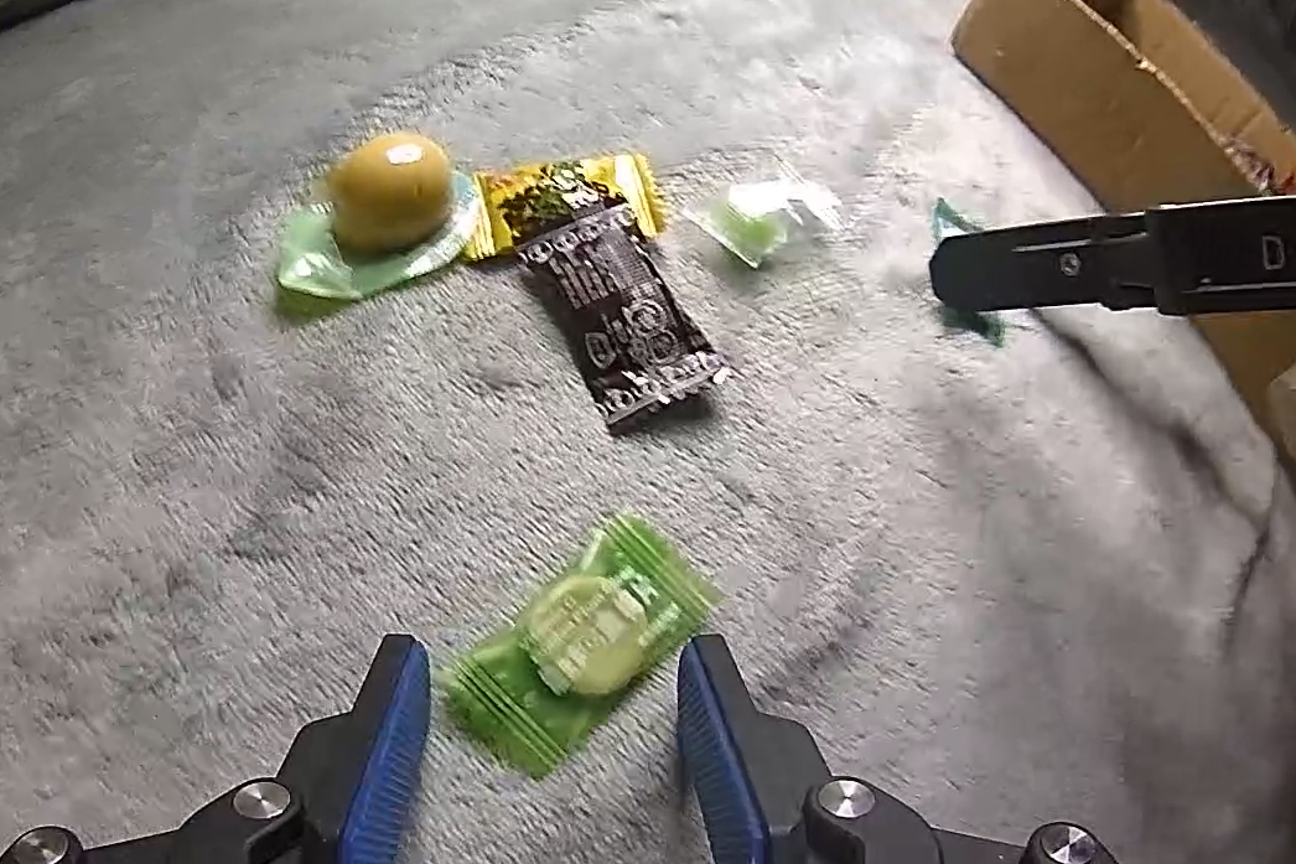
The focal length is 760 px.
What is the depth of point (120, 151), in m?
0.170
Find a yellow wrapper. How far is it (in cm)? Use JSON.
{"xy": [517, 202], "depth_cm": 16.9}
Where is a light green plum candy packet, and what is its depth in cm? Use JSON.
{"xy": [310, 258], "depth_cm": 16.0}
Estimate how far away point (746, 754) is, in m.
0.087
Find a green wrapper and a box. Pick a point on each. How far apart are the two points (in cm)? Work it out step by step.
Green wrapper: at (627, 605), depth ≈ 13.2 cm
Box: at (1109, 73), depth ≈ 19.7 cm
Gap across the image ≈ 25.3 cm
Depth gap = 19.7 − 13.2 = 6.5 cm
Total distance = √(gap across the image² + depth gap²) = √(25.3² + 6.5²) = 26.1 cm
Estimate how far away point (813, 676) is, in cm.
13.7
